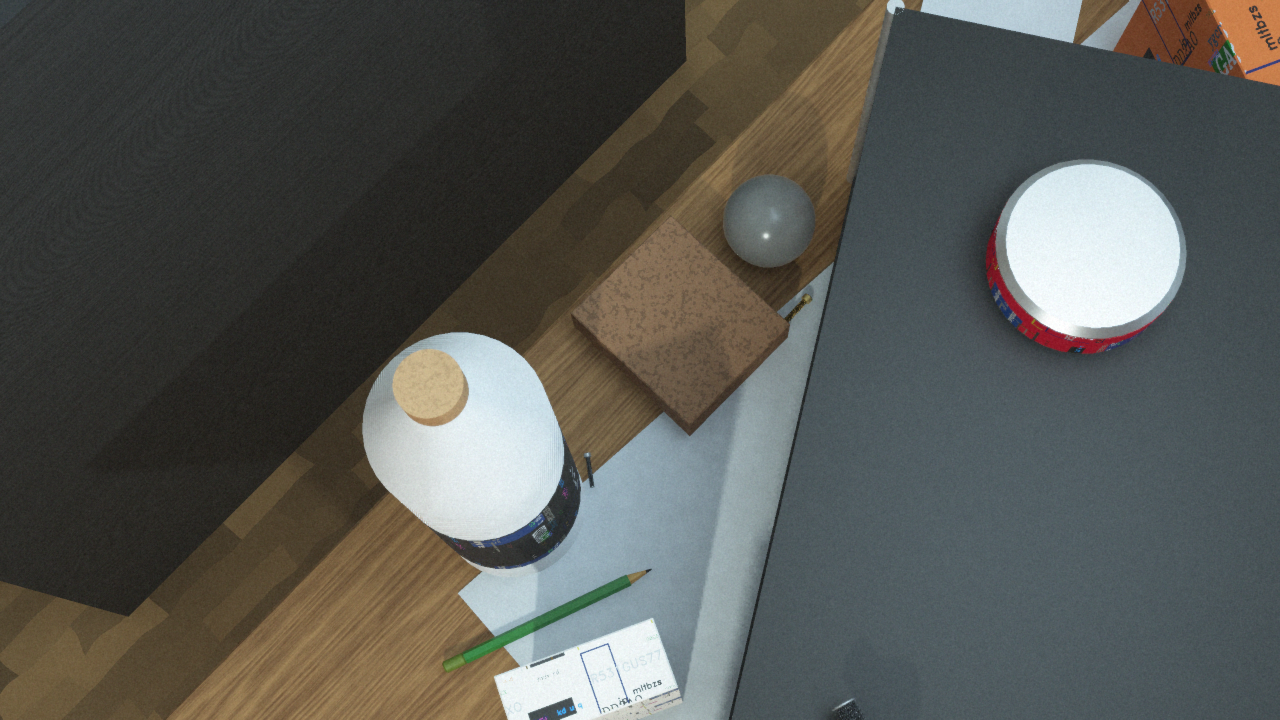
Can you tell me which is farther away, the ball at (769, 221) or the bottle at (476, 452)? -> The ball.
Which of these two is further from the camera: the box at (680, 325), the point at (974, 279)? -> The box at (680, 325).
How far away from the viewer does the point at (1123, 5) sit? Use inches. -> 41 in.
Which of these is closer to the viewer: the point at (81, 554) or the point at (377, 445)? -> The point at (377, 445).
